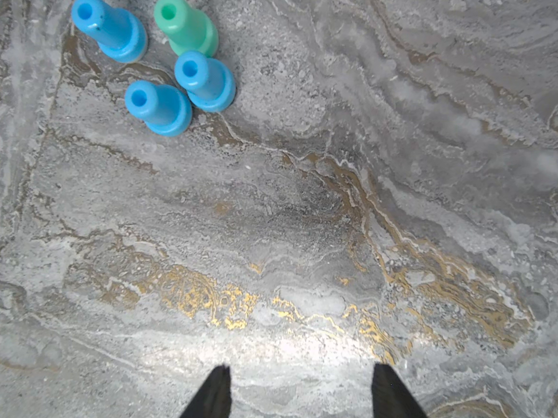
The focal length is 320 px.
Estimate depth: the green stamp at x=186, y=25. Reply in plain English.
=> 161 mm.
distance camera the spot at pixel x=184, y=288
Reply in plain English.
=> The spot at pixel x=184, y=288 sits about 204 mm away.
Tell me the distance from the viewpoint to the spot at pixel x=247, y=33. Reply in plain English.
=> Roughly 188 mm from the viewpoint.
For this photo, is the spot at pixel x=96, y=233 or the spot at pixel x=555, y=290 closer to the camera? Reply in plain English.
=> The spot at pixel x=555, y=290, by the look of it.
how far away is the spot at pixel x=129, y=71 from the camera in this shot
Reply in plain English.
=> The depth is 201 mm.
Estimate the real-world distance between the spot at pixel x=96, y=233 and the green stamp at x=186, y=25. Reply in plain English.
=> Just about 128 mm.
